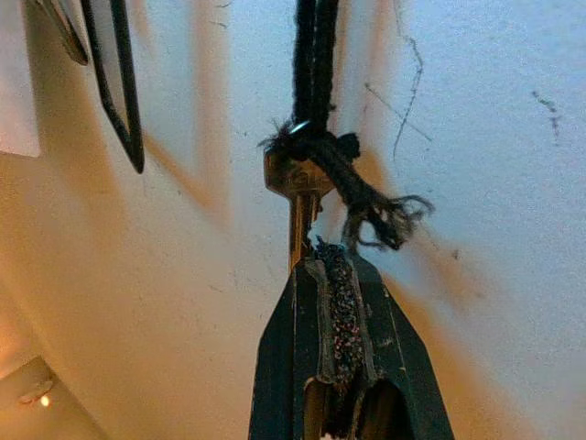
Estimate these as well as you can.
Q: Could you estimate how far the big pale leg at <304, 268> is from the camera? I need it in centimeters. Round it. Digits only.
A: can't see any big pale leg
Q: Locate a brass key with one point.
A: <301, 196>
